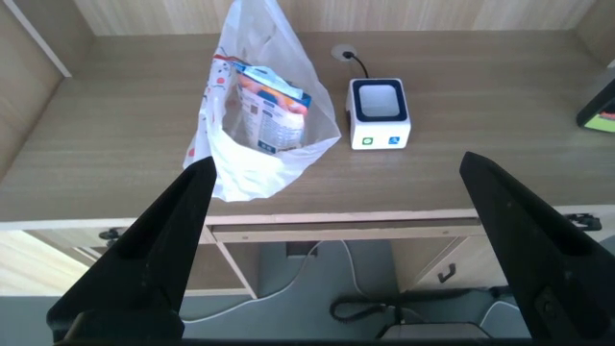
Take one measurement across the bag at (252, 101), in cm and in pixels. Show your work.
Physical span ≈ 20.5 cm
Edges: (205, 88), (337, 125)
Span in the image = √((337 - 205)² + (125 - 88)²) = 137 px
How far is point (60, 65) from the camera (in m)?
0.64
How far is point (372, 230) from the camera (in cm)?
55.9
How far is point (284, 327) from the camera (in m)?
1.06
